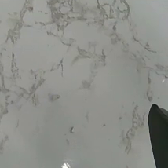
What's the range from the camera to the point at (124,124)? Reply in plain English.
The z-distance from the camera to the point at (124,124) is 10.6 inches.
Give me the depth of the point at (1,119). Reply in plain English.
The point at (1,119) appears at a camera distance of 10.9 inches.
depth from camera for the point at (14,151)
Reply in plain English.
Measured from the camera, the point at (14,151) is 10.7 inches away.
How far off is the point at (127,100) from whoever took this picture? Reply in plain English.
The point at (127,100) appears at a camera distance of 10.7 inches.
Tell me the distance from the camera to the point at (93,2). Reply in plain English.
In this image, the depth of the point at (93,2) is roughly 11.3 inches.
Can you estimate how far the point at (124,124) is from the point at (53,31)? Reply in plain English.
Straight-line distance, the point at (53,31) to the point at (124,124): 4.2 inches.
For this image, determine the depth of the point at (53,31). Reply in plain English.
The estimated depth of the point at (53,31) from the camera is 11.3 inches.
I'd like the distance from the camera to the point at (86,8). Reply in plain English.
Measured from the camera, the point at (86,8) is 11.3 inches away.
